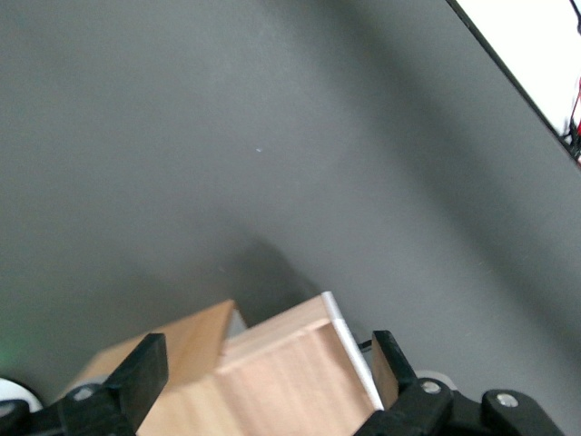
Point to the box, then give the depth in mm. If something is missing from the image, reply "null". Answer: (173, 351), 503 millimeters
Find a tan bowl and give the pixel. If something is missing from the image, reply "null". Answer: null
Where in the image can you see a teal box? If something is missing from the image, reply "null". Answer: null
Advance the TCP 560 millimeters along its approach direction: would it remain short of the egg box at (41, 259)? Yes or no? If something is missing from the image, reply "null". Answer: null
